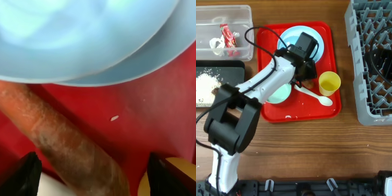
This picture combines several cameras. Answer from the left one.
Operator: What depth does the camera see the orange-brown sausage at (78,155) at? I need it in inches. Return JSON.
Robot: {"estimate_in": 4}
